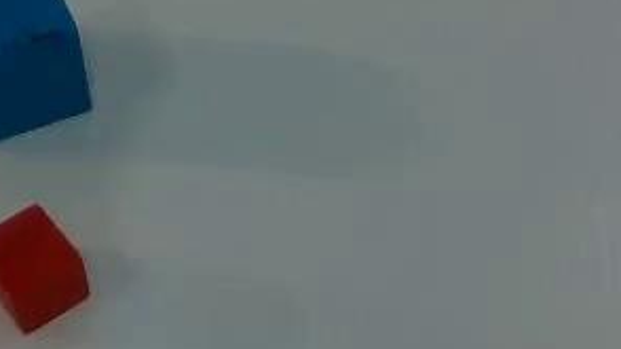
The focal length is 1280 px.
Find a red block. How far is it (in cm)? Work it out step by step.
Pixel: (32, 269)
Opposite edges: (2, 222), (62, 312)
Apparent span = √((62 − 2)² + (312 − 222)²) = 108 px
True span ≈ 3.8 cm
Distance from the camera = focal length × true span ÷ apparent span = 1280 × 3.8 ÷ 108 = 45.0 cm
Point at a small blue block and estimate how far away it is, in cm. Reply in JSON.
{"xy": [5, 32], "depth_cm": 46.8}
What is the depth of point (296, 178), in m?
0.49
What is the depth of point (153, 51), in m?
0.53
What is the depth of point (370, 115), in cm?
51.1
